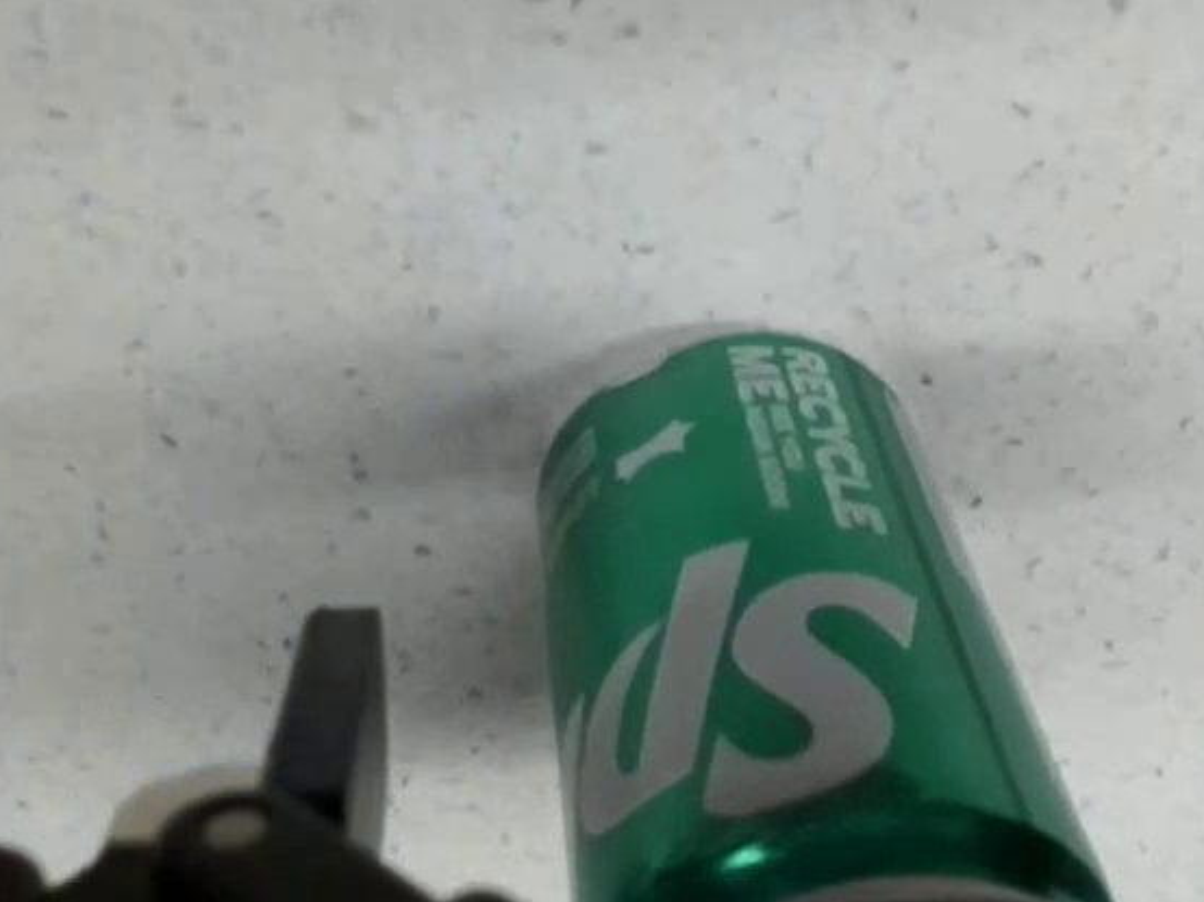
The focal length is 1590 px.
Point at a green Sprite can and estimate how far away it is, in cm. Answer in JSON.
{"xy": [820, 824], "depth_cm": 15.4}
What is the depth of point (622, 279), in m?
0.226
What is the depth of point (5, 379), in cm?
23.4
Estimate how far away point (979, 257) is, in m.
0.225
